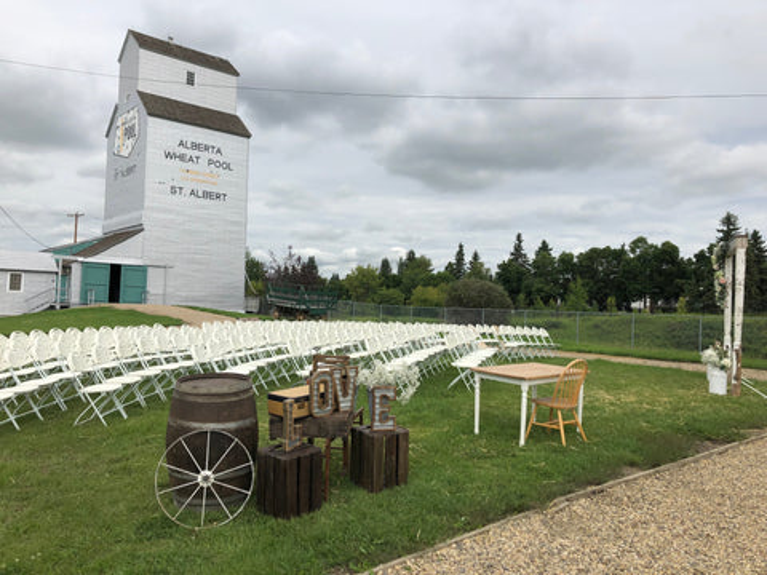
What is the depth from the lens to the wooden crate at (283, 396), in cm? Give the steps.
Edge pixels: (267, 402), (309, 402)
Real size across the view ≈ 33.3 cm
Size in the image = 309 − 267 = 42 px
Focal length ≈ 490 px
Depth = focal length × real size / size in the image = 490 × 33.3 / 42 = 388.5 cm
